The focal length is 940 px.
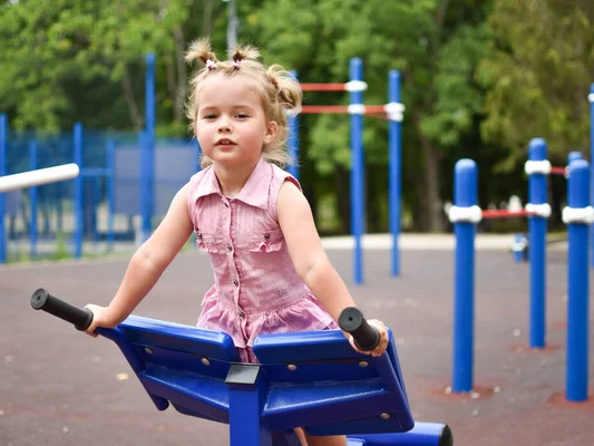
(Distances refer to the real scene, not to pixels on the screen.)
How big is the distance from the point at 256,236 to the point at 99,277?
9.68m

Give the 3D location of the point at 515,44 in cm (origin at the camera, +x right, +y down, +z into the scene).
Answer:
(497, -407, 2145)

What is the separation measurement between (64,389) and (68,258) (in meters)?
10.5

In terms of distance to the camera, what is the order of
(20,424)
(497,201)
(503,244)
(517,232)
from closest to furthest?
(20,424), (503,244), (517,232), (497,201)

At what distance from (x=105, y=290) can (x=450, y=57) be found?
18.0 metres

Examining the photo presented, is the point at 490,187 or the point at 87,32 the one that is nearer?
the point at 87,32

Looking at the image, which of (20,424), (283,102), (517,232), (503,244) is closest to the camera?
(283,102)

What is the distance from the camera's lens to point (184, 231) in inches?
98.0

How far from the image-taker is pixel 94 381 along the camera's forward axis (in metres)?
5.15

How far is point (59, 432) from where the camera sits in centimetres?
402

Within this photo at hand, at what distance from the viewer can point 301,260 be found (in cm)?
223

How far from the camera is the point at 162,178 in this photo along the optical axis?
686 inches

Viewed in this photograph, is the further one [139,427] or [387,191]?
[387,191]

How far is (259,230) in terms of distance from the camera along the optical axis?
7.70 feet

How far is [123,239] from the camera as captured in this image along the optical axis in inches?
770

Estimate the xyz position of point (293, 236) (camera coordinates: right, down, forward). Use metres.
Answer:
(-0.01, 0.03, 2.26)

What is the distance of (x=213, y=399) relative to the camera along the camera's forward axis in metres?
2.20

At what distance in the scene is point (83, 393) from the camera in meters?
4.85

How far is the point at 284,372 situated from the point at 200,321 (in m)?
0.44

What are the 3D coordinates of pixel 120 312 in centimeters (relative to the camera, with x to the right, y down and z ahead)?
(-44, 22, 234)

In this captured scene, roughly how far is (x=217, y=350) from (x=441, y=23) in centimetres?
2633

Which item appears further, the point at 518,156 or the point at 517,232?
the point at 517,232

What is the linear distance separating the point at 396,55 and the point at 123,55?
753cm
